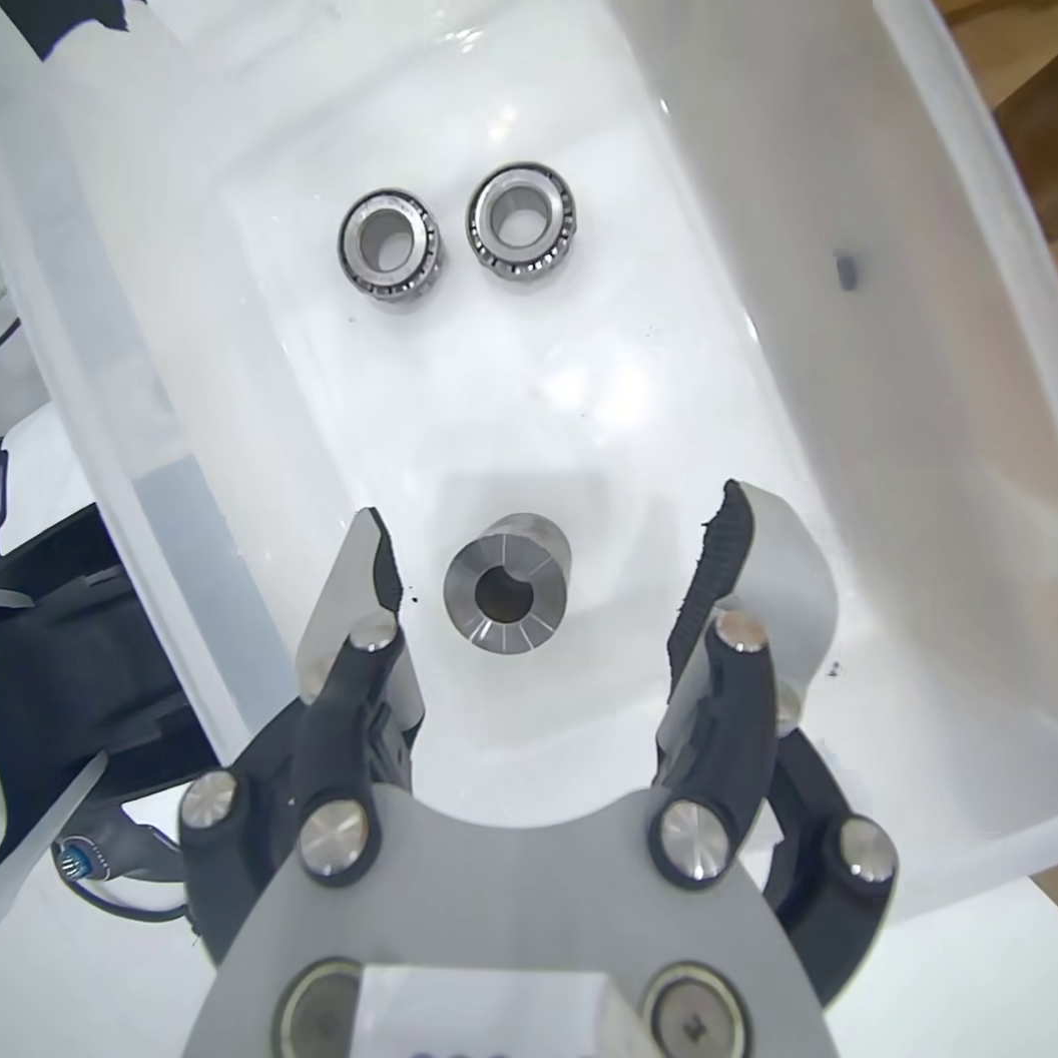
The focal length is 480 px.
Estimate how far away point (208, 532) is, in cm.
20.5
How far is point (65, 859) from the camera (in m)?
0.507
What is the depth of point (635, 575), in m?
0.187
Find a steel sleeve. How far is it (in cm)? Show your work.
Pixel: (508, 595)
Edges: (446, 575), (567, 589)
Span in the image = √((567 - 446)² + (589 - 575)²) = 122 px
Real span ≈ 3.6 cm
Depth = focal length · real span / span in the image = 480 · 3.6 / 122 = 14.2 cm
